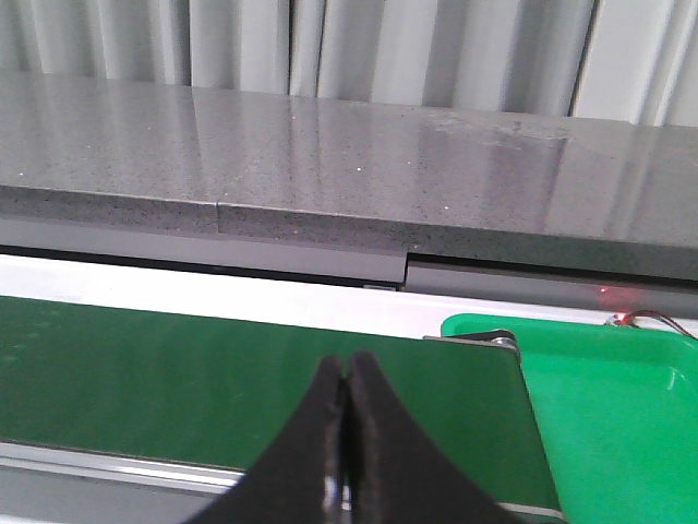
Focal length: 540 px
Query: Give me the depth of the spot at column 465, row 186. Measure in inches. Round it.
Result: About 28 inches from the camera.
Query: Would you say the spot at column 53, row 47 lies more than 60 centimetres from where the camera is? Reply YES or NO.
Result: YES
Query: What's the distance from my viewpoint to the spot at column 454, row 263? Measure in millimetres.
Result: I'd say 633 millimetres.
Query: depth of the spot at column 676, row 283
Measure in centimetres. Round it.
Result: 61 centimetres or so.
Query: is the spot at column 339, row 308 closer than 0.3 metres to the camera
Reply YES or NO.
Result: NO
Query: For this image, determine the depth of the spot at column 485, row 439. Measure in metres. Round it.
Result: The depth is 0.35 metres.
